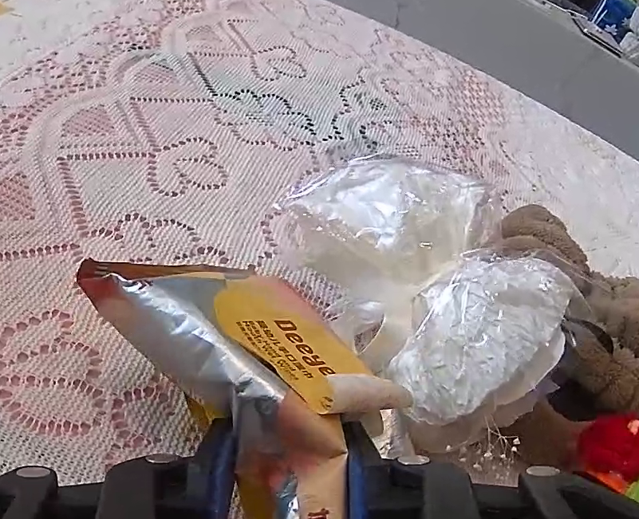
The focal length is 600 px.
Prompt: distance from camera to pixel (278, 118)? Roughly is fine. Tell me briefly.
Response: 33 centimetres or so.

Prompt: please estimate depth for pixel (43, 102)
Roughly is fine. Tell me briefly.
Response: Approximately 27 centimetres.

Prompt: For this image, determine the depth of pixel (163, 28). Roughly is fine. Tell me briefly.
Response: Roughly 36 centimetres from the viewpoint.

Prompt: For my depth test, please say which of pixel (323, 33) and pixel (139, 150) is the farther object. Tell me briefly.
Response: That would be pixel (323, 33).

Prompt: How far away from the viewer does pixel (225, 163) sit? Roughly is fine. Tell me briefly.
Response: Depth: 28 centimetres.

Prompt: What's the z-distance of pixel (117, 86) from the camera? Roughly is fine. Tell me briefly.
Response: 29 centimetres.

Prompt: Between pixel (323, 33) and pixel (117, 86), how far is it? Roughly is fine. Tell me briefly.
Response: Estimated: 20 centimetres.

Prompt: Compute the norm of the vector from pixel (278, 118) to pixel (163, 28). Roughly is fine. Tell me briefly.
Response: ~11 centimetres

